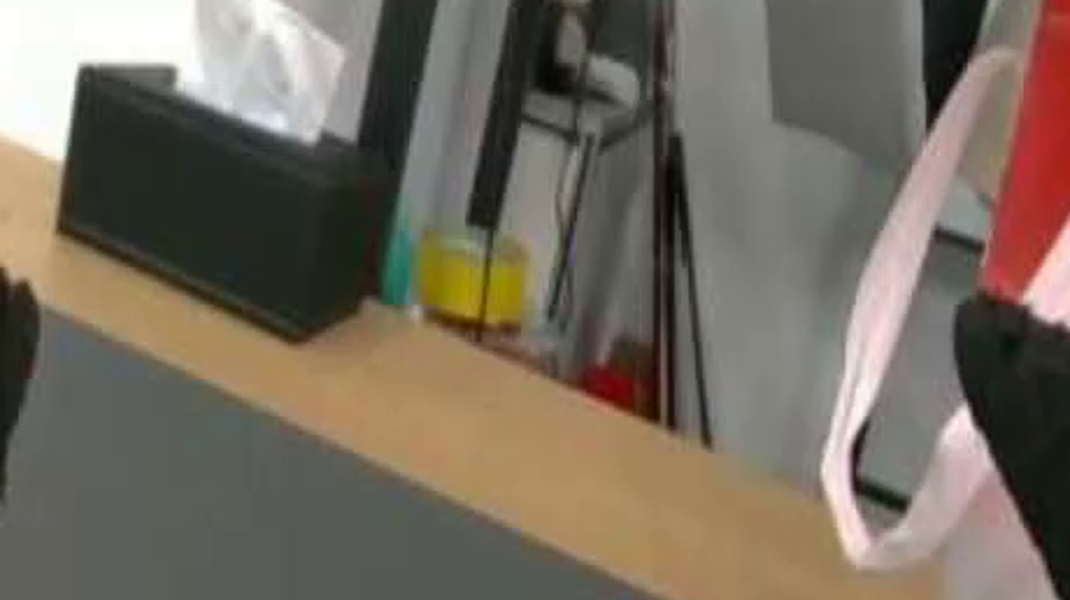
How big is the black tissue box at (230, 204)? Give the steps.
Actual span ≈ 23.0 cm
Endpoints: (70, 137), (377, 266)
Span in pixels = √((377 - 70)² + (266 - 137)²) = 333 px
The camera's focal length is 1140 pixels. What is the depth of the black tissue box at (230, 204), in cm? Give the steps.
Distance = focal length · actual span / span in pixels = 1140 · 23.0 / 333 = 78.7 cm
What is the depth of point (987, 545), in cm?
35.9
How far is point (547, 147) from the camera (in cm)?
208.7
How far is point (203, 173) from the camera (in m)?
0.767
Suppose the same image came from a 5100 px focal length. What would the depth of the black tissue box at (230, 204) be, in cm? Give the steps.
Distance = focal length · actual span / span in pixels = 5100 · 23.0 / 333 = 352.3 cm
